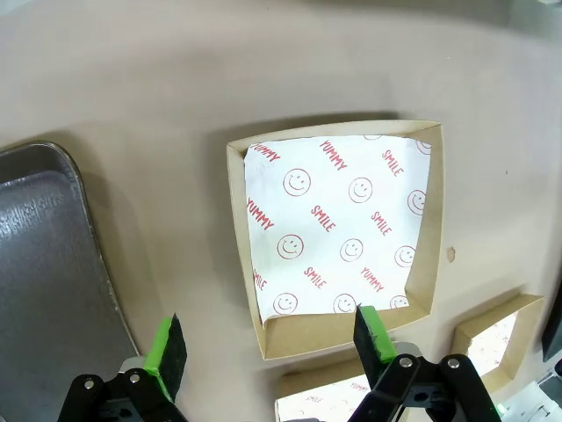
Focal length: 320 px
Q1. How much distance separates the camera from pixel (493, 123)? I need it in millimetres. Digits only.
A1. 214

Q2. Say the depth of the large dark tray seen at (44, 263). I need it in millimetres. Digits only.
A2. 178

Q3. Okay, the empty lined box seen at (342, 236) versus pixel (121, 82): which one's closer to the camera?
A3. pixel (121, 82)

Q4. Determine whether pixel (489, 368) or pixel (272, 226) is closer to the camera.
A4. pixel (272, 226)

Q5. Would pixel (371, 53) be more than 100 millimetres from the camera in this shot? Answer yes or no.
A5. Yes

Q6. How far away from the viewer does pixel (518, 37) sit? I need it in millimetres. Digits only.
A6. 197

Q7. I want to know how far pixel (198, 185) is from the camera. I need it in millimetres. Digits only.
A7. 187

